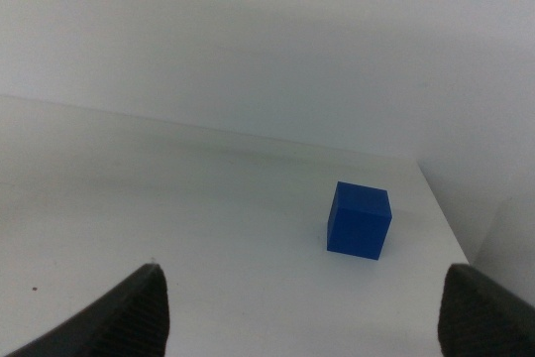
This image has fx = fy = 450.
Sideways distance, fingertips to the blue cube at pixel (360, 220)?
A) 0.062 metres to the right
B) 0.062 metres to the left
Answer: A)
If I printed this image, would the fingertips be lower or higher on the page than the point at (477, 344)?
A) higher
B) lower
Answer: A)
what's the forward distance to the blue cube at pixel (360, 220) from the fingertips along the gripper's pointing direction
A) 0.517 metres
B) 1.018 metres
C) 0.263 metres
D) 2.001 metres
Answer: C)
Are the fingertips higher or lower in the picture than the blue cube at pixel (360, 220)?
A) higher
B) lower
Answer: B)
